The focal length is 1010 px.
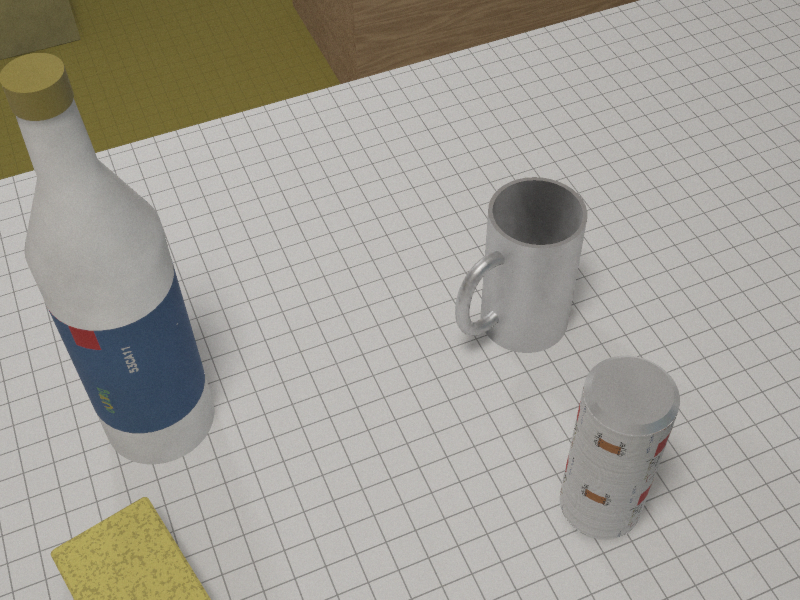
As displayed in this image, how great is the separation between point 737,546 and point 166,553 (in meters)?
0.358

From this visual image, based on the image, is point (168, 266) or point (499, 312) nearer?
point (168, 266)

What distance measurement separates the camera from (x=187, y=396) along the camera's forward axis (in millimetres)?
652

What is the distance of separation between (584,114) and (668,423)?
428mm

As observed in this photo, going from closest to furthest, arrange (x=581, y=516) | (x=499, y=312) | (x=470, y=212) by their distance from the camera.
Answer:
(x=581, y=516), (x=499, y=312), (x=470, y=212)

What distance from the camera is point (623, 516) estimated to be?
61.7 centimetres

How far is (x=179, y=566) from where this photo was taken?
60.6cm

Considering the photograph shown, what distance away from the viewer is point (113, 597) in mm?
594

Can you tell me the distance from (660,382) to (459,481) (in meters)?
0.172

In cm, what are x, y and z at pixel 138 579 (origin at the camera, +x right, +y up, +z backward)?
(-15.6, -16.7, -60.1)

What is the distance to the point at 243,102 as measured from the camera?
6.690 feet

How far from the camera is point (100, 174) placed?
52.5 centimetres

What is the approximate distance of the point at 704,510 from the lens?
656mm

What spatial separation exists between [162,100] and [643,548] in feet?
5.397

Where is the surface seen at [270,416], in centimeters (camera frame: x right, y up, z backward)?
(-9.1, -8.2, -70.7)

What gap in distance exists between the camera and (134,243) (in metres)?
0.544

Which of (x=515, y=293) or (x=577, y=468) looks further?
(x=515, y=293)

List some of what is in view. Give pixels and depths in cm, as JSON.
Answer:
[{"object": "can", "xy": [617, 445], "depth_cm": 55.4}, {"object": "mug", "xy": [526, 271], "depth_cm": 66.9}]
